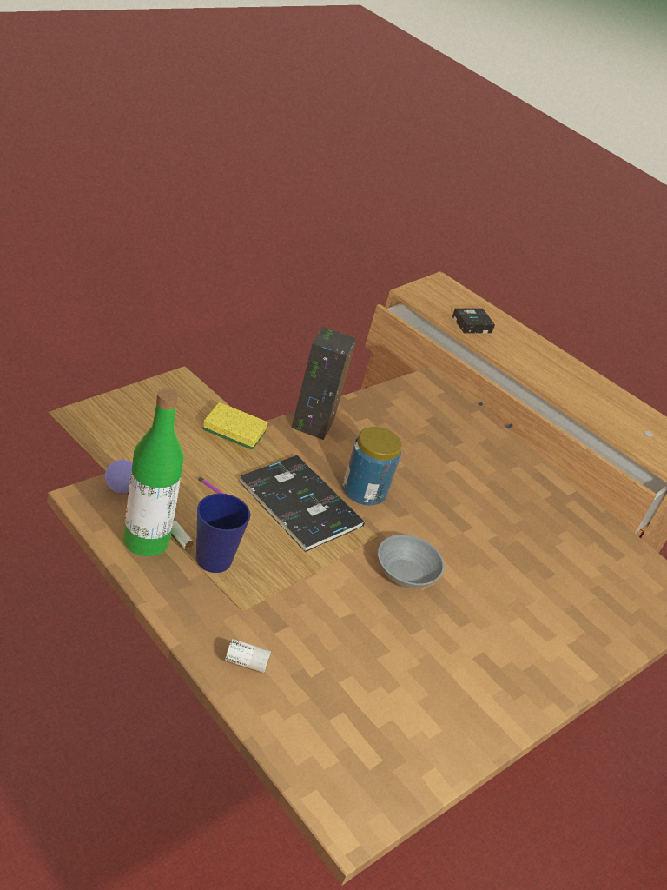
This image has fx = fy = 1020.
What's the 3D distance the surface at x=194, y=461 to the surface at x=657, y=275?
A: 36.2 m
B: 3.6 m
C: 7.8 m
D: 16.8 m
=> B
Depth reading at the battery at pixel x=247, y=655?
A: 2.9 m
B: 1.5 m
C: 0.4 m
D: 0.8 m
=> B
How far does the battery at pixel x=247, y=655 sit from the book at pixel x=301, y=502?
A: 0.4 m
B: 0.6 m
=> A
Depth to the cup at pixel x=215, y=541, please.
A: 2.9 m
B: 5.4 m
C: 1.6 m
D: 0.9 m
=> C
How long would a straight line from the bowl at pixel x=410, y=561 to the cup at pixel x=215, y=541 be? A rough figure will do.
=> 0.4 m
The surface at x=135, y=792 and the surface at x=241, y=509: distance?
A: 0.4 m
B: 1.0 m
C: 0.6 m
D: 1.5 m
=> B
